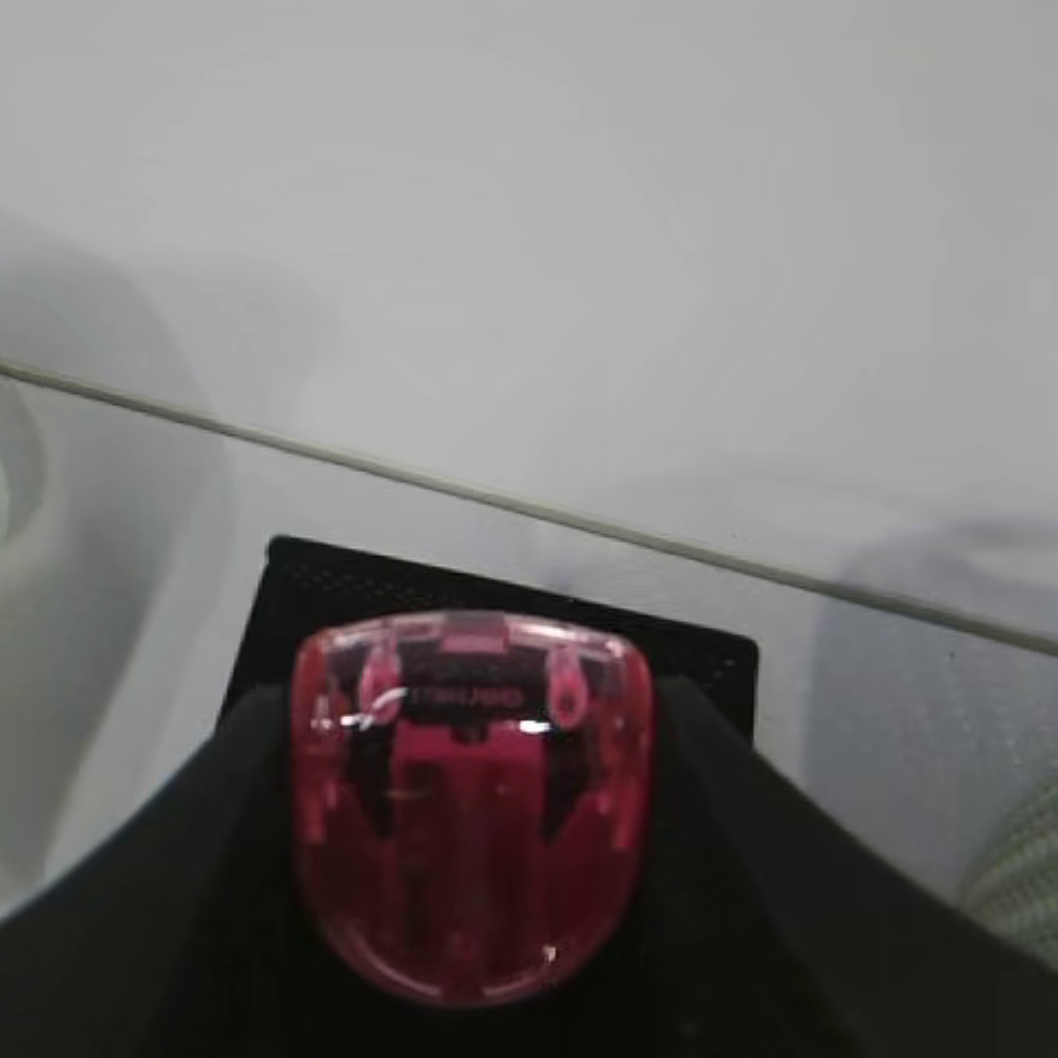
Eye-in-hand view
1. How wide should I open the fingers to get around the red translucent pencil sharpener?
3.5 cm
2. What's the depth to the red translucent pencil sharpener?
10.3 cm
